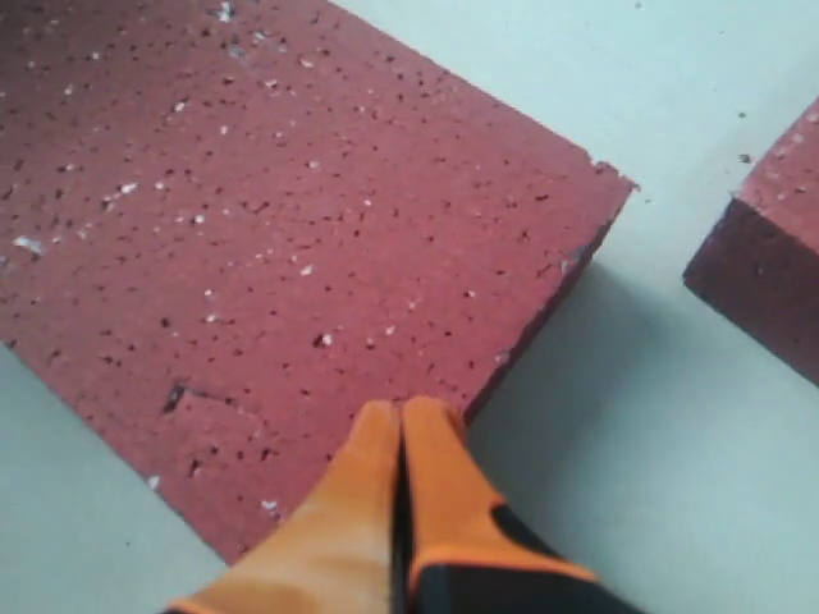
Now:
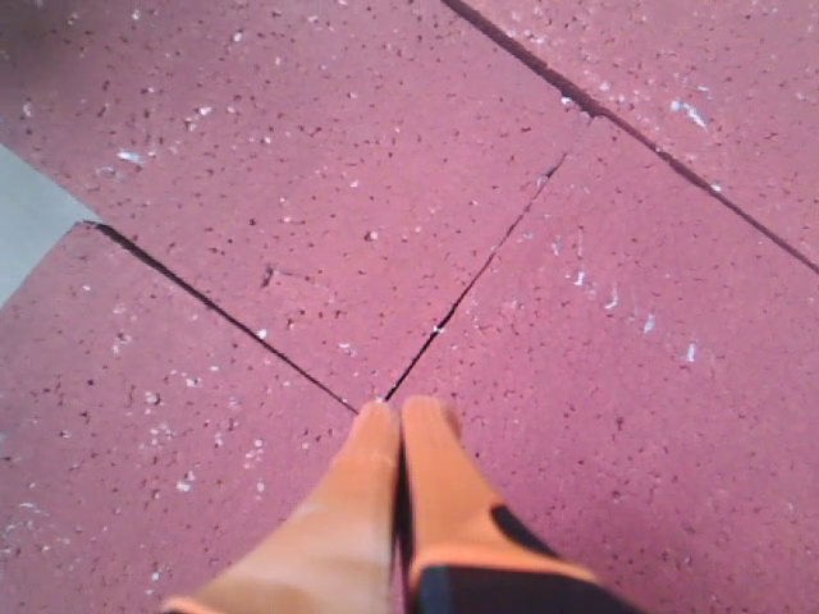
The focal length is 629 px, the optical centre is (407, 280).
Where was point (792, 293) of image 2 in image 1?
out of view
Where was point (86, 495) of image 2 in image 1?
out of view
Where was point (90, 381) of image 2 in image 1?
out of view
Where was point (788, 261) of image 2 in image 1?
out of view
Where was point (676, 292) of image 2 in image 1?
out of view
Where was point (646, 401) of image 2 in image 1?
out of view
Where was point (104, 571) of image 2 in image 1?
out of view
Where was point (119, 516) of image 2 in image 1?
out of view
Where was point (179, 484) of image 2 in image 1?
out of view
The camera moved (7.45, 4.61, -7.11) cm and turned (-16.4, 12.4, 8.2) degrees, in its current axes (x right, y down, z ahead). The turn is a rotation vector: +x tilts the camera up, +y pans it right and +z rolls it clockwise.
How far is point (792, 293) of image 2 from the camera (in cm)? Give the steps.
In image 1: out of view, so can't triangulate
Estimated depth ≈ 19.5 cm
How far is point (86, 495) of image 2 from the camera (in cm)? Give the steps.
In image 1: out of view, so can't triangulate
Estimated depth ≈ 18.5 cm
